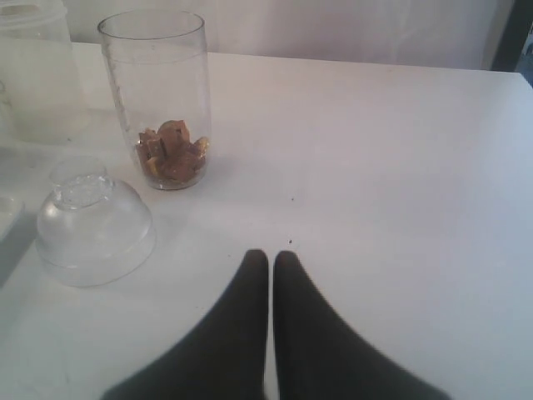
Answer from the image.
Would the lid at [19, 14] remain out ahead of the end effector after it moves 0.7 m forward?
Nope.
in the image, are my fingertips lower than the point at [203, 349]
Nope.
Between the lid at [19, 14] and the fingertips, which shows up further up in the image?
The lid at [19, 14] is further up in the image.
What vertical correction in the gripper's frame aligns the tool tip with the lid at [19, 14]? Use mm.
You'd move 88 mm up.
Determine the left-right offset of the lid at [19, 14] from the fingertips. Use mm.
245 mm to the left, roughly.
